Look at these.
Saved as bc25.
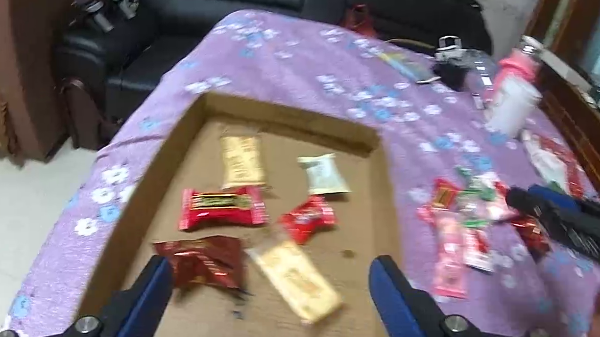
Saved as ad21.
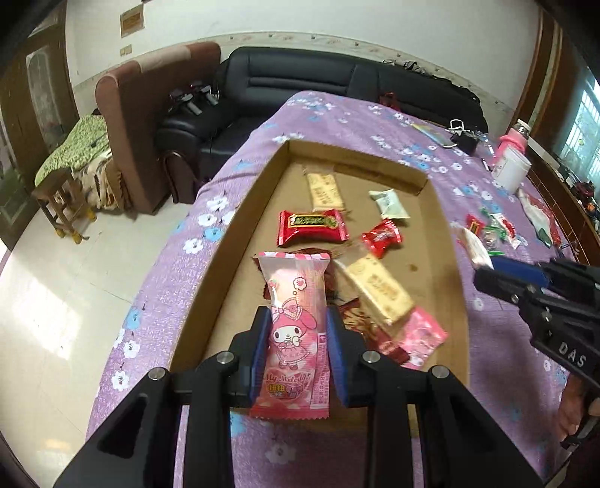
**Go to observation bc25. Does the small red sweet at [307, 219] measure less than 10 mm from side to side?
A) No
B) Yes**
A) No

